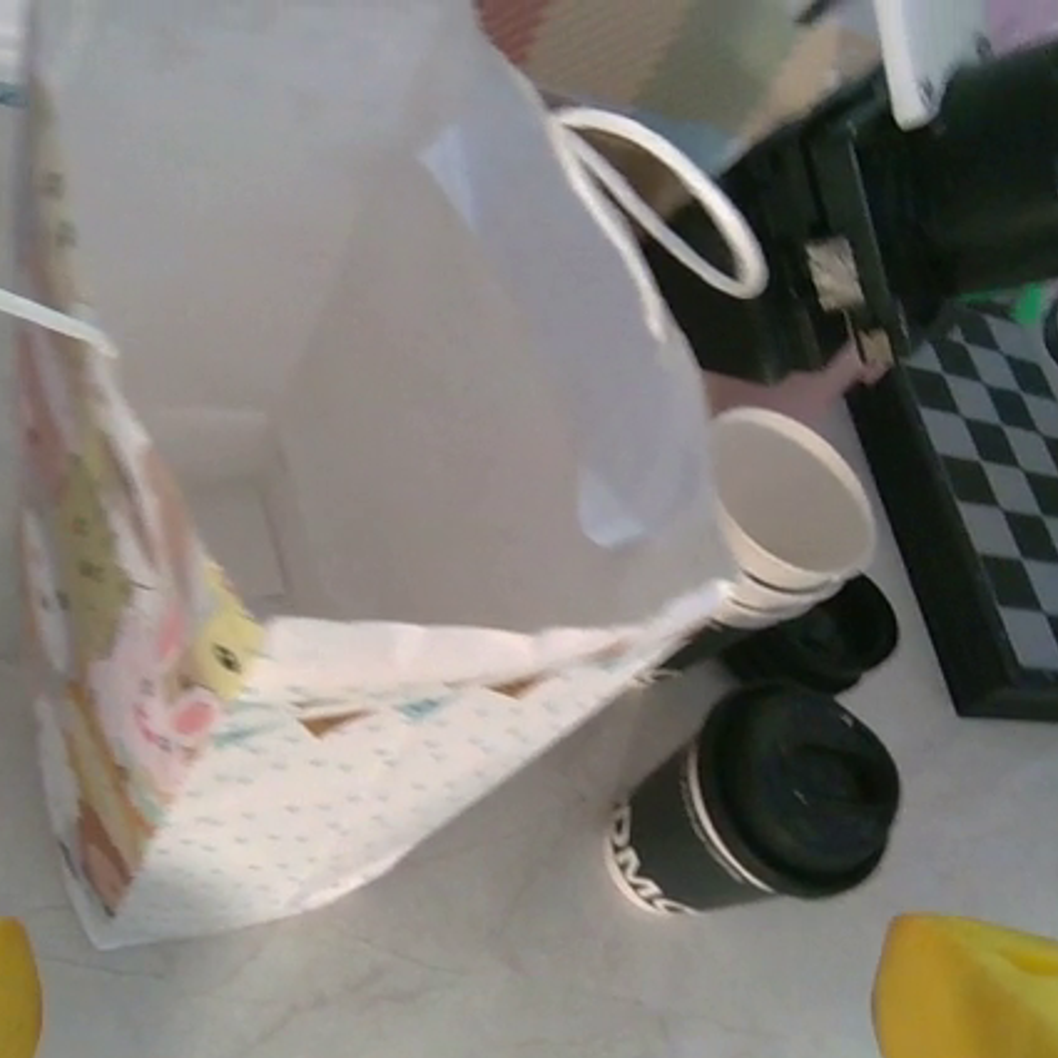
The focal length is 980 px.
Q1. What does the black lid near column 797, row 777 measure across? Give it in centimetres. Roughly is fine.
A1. 8 cm.

